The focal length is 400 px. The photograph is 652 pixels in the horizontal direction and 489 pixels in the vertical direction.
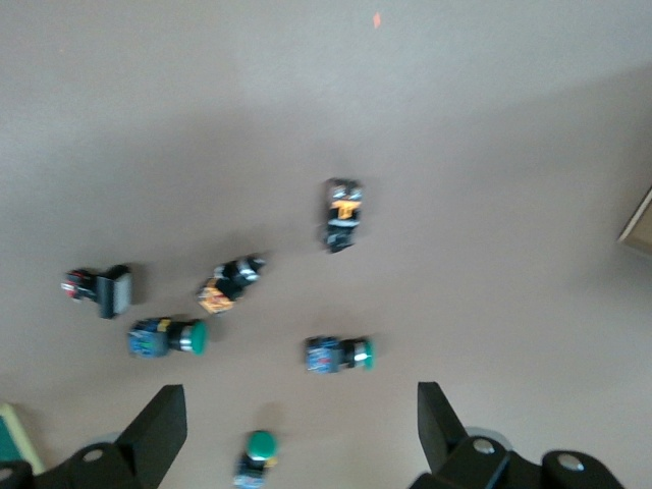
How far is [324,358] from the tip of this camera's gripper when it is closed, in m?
0.305

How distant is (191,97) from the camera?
14.87 inches

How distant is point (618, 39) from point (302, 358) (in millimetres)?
488

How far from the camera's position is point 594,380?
1.810 ft

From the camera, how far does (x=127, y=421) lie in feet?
1.640

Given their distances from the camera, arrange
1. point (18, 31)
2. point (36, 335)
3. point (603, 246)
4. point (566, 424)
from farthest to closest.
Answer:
point (566, 424) > point (603, 246) > point (36, 335) > point (18, 31)

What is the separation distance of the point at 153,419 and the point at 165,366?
0.394 m

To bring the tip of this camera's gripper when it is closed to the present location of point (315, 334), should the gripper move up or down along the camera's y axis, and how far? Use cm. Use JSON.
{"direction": "down", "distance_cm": 4.8}

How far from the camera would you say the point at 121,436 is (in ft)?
0.372

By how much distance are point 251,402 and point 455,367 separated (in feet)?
0.893

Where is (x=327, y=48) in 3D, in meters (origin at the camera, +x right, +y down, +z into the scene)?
(-0.001, -0.189, 0.374)

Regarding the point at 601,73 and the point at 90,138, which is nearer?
the point at 90,138

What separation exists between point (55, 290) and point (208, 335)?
172mm

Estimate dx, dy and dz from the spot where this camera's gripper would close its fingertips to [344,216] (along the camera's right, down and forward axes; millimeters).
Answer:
(27, -90, 234)

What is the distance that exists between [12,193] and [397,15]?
0.417 m

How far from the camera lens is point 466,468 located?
9.5 cm

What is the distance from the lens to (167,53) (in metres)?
0.363

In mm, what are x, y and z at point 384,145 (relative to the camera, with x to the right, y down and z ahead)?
(59, -105, 411)

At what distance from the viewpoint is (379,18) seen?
14.57 inches

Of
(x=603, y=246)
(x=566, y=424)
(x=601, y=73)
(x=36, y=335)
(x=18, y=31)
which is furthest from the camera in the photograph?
(x=566, y=424)

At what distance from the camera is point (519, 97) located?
0.407 meters

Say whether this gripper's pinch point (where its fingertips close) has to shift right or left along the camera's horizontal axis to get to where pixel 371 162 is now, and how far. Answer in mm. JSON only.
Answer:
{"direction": "right", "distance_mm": 56}

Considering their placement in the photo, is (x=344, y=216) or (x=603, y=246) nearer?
(x=344, y=216)

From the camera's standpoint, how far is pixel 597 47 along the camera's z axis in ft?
1.304

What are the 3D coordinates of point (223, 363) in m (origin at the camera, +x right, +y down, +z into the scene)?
(-0.129, 0.144, 0.484)

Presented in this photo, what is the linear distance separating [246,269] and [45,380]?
0.291 m

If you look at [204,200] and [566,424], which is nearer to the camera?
[204,200]
